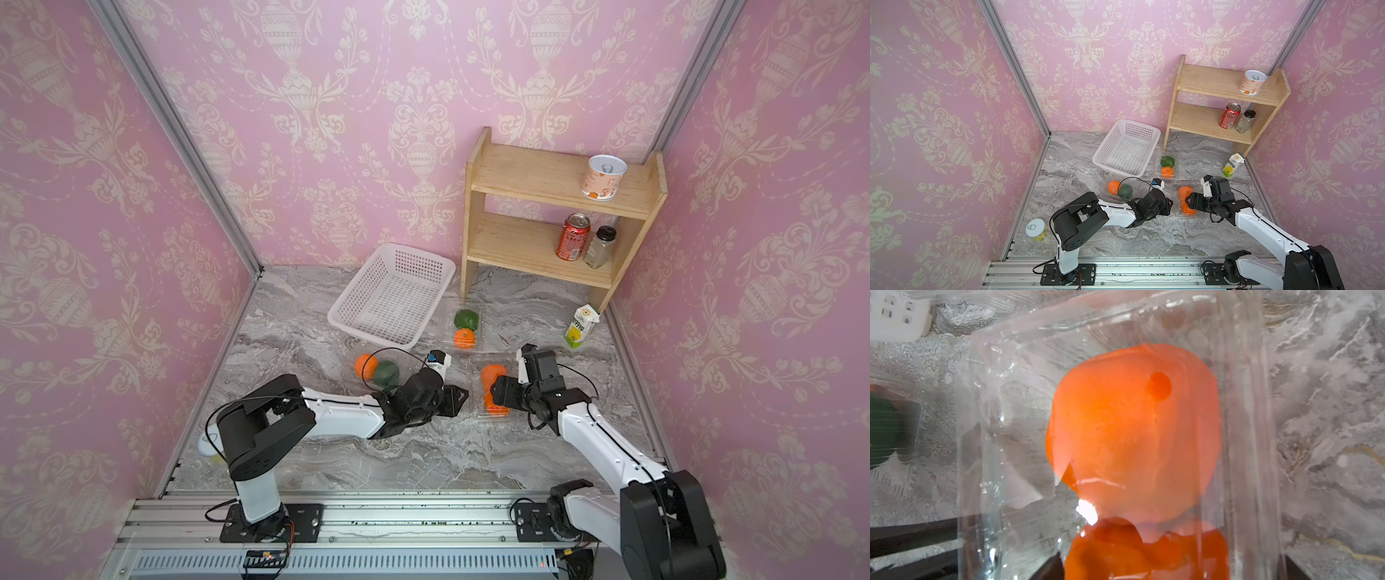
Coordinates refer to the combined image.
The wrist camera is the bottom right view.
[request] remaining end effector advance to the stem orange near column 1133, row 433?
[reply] 2.3 centimeters in the pointing direction.
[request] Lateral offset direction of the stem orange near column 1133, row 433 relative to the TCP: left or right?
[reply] I'd say left.
